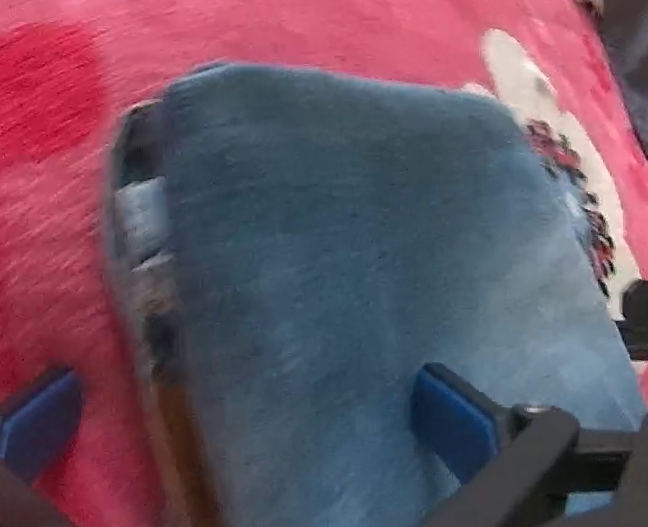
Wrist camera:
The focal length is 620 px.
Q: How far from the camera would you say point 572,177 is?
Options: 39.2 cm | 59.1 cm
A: 39.2 cm
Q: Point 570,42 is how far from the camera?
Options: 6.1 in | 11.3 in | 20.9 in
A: 20.9 in
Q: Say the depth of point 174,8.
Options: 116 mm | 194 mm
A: 194 mm
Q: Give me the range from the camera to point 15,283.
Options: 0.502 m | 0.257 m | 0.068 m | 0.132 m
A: 0.132 m
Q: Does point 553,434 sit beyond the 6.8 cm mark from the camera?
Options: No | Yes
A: Yes
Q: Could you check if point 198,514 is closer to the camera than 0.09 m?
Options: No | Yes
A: No
